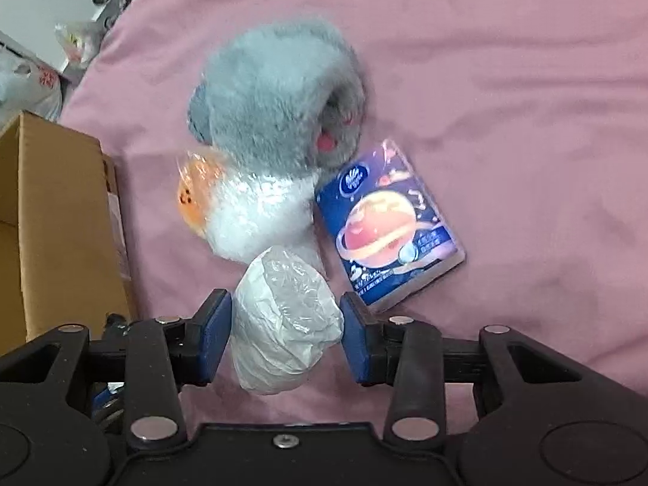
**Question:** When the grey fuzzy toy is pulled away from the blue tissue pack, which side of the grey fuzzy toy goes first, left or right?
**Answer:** Left.

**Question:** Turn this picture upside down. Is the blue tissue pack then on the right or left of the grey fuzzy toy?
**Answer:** Left.

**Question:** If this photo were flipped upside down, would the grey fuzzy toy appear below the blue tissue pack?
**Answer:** Yes.

